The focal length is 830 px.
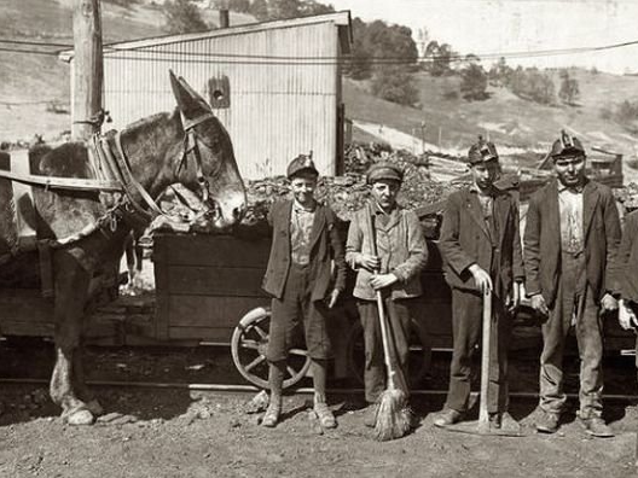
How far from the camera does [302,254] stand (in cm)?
621

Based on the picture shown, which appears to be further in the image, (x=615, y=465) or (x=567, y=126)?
(x=567, y=126)

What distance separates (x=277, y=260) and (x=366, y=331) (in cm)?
87

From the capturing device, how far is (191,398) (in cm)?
689

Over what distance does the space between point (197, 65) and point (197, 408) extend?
58.9ft

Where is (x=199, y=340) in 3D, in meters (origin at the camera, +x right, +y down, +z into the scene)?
(-0.98, 0.84, 6.86)

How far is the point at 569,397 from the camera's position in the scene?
6.91 meters

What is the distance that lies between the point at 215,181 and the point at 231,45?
17747mm

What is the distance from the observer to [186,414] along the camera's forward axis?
6561 millimetres

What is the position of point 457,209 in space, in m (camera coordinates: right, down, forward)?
(1.05, -0.22, 6.30)

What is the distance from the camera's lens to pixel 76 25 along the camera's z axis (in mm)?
7954

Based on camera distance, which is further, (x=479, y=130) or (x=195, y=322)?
(x=479, y=130)

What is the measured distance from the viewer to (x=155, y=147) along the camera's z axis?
6.31 m

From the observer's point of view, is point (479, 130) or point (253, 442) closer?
point (253, 442)

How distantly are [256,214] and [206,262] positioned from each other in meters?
0.70

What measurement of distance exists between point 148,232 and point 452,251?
2.47 m

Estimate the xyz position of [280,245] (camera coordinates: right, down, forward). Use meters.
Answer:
(-0.28, 0.05, 6.22)

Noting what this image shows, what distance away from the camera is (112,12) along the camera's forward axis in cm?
7940

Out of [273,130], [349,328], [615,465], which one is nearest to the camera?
[615,465]

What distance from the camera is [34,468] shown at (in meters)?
5.36

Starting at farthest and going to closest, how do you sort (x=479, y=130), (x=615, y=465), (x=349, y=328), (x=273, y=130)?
1. (x=479, y=130)
2. (x=273, y=130)
3. (x=349, y=328)
4. (x=615, y=465)

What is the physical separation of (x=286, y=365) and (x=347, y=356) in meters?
0.52

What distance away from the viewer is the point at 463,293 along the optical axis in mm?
6270
